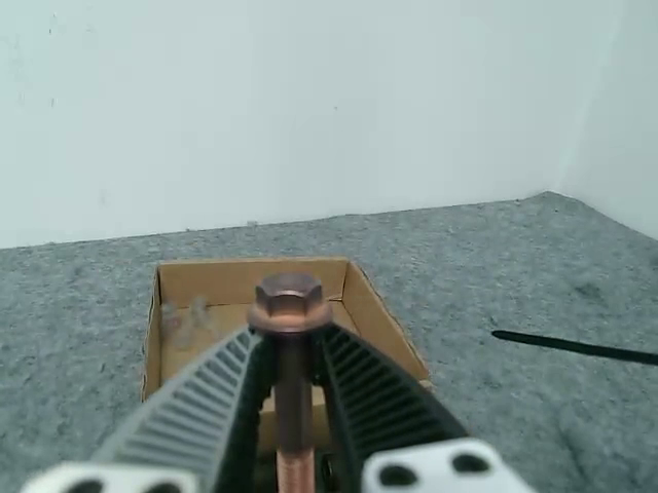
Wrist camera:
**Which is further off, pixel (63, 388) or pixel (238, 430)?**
Pixel (63, 388).

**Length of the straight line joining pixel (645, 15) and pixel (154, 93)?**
25.6 inches.

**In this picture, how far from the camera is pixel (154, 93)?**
17.3 inches.

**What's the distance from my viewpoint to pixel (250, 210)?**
21.4 inches.

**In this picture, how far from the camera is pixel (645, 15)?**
24.8 inches.

